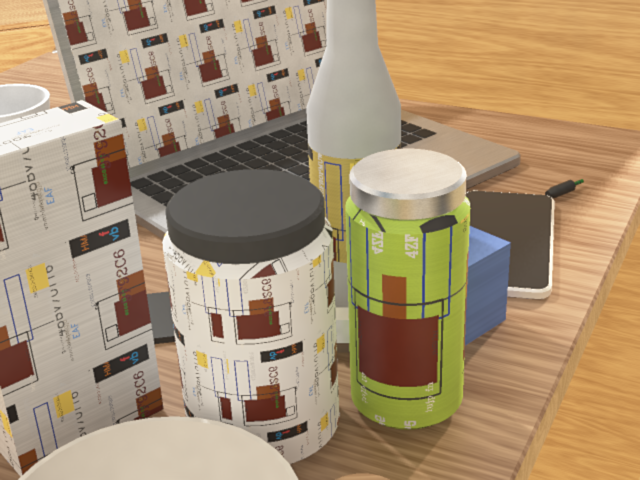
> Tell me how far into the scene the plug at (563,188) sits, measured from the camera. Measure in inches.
~31.1 inches
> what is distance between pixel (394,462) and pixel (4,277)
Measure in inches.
~8.9 inches
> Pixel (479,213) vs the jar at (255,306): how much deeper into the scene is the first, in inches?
~11.5 inches
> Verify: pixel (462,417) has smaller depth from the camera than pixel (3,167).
no
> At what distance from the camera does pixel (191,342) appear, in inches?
~19.2 inches
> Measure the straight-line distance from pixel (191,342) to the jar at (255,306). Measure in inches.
~1.8 inches
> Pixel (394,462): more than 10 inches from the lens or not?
yes
